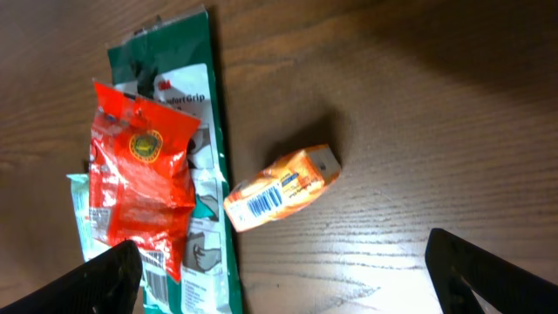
Q: How far does the surface at (125, 219) lie from the point of view of this shot? Answer in a sentence.
A: Looking through the camera, the surface at (125, 219) is about 24.1 cm away.
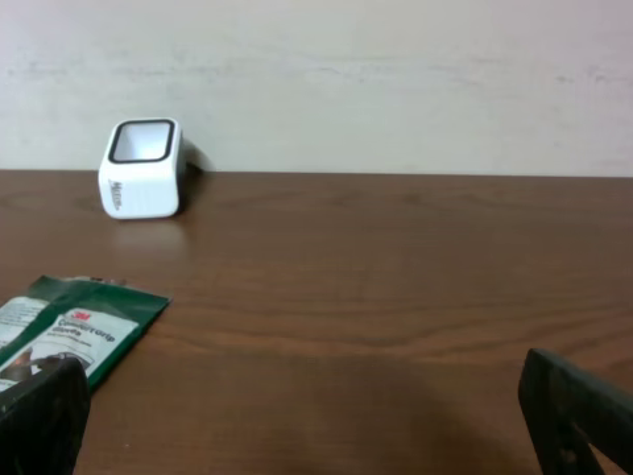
Q: How far does the surface at (497, 110) lie from the point of view of this shot? Answer in a sentence.
A: Looking through the camera, the surface at (497, 110) is about 55.7 cm away.
